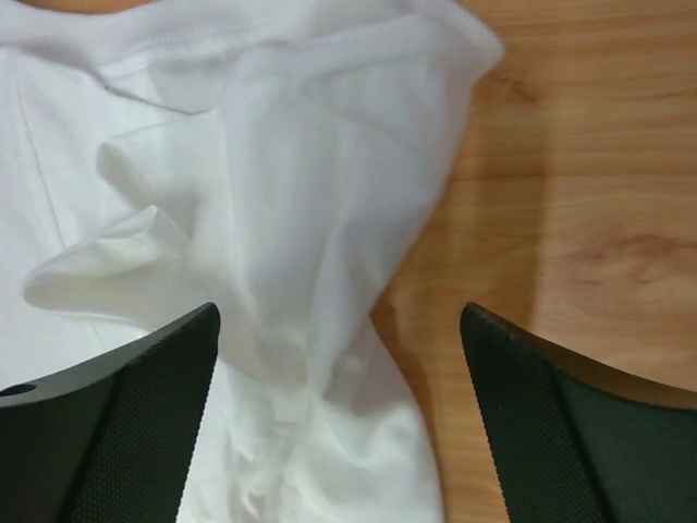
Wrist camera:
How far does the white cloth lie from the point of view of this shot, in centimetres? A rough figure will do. About 14 centimetres from the camera.
